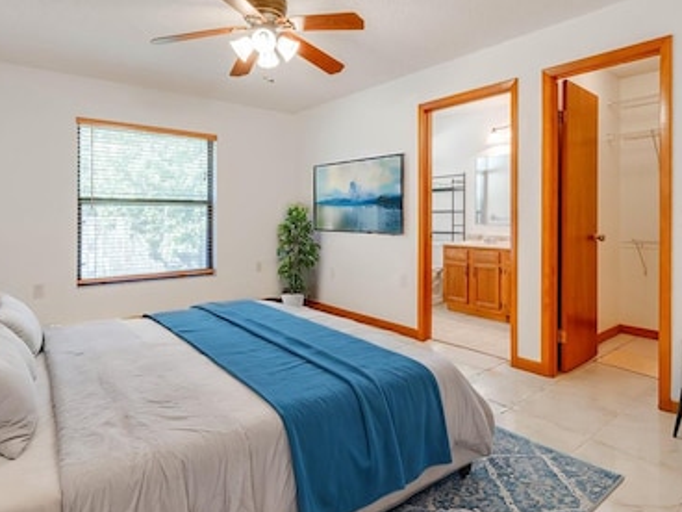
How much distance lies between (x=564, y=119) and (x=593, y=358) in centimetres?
203

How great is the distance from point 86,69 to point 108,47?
0.71 metres

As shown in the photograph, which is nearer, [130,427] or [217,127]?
[130,427]

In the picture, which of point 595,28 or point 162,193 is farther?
point 162,193

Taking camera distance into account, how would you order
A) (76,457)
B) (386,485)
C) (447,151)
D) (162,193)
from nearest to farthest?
(76,457), (386,485), (162,193), (447,151)

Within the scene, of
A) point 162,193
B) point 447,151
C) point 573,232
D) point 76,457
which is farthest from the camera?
point 447,151

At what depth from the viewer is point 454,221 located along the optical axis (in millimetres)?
6340

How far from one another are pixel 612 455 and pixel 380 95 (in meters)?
3.60

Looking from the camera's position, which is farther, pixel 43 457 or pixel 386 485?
pixel 386 485

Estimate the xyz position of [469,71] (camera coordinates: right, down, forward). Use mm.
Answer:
(1084, -1605, 3867)

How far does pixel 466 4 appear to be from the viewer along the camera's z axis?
114 inches

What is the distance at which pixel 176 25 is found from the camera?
2.97m

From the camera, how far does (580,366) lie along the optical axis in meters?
3.91

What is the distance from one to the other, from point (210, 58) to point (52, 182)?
6.31 feet

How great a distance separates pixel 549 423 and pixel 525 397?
37cm

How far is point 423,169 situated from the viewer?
14.3 ft

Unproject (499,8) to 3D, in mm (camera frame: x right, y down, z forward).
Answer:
(1035, -1658, 2966)

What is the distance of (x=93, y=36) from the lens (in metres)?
3.13

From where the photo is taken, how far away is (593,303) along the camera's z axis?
13.5 ft

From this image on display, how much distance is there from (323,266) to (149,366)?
3.64m

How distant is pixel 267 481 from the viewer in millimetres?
1546

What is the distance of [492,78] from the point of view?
12.2ft

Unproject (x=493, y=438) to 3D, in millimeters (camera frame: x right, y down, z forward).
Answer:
(767, 922, 2505)
